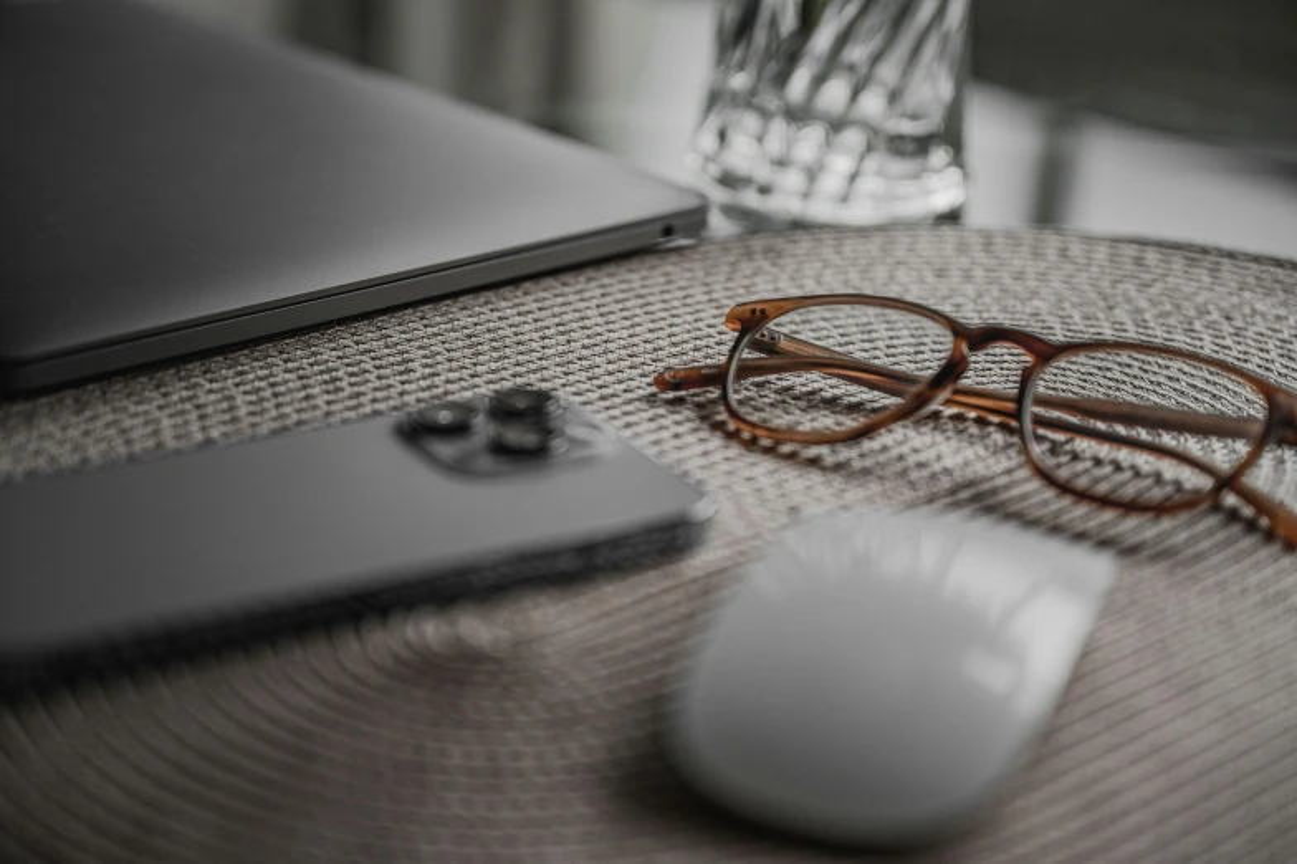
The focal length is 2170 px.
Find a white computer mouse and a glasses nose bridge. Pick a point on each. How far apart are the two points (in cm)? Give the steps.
White computer mouse: at (882, 674), depth ≈ 35.5 cm
Glasses nose bridge: at (1008, 340), depth ≈ 47.3 cm
Offset in the image plane ≈ 7.2 cm
Depth offset = 47.3 − 35.5 = 11.8 cm
Total distance = √(offset in the image plane² + depth offset²) = √(7.2² + 11.8²) = 13.8 cm
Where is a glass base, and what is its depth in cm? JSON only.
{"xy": [841, 209], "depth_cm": 66.3}
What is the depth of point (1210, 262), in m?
0.590
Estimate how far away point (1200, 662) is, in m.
0.395
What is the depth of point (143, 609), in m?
0.373
